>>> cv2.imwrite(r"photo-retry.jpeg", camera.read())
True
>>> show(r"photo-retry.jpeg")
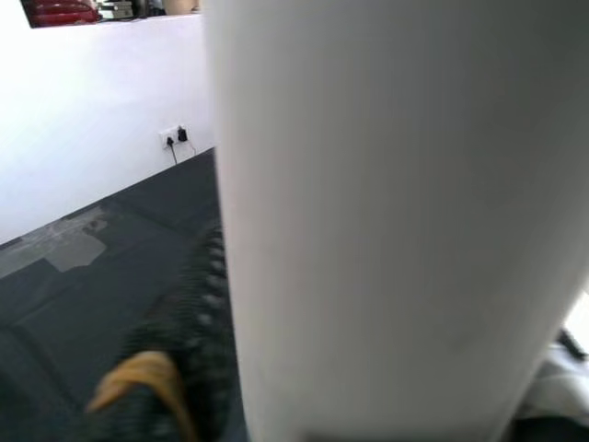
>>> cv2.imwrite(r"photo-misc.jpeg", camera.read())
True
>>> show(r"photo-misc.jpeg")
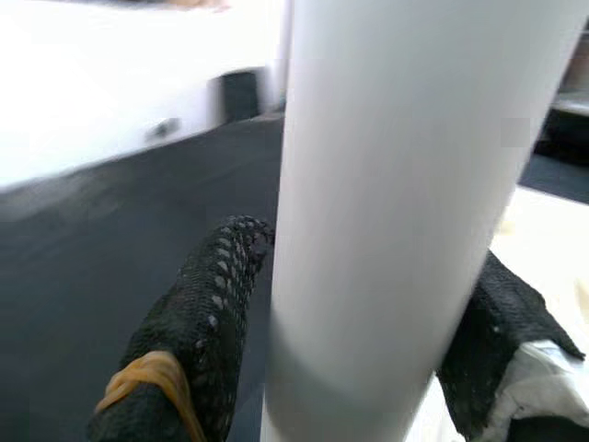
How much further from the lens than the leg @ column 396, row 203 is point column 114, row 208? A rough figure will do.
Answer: ~375 mm
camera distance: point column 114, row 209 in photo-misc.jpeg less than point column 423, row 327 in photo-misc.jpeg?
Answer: no
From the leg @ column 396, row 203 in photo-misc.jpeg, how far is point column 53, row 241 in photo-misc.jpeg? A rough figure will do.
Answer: ~398 mm
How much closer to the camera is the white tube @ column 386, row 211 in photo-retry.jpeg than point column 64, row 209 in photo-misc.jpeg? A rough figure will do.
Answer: 370 mm
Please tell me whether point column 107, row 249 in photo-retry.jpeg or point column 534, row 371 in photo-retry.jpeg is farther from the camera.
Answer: point column 107, row 249 in photo-retry.jpeg
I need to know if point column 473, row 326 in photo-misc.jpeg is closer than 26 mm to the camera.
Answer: no
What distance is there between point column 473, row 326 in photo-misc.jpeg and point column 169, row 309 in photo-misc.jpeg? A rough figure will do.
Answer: ~51 mm
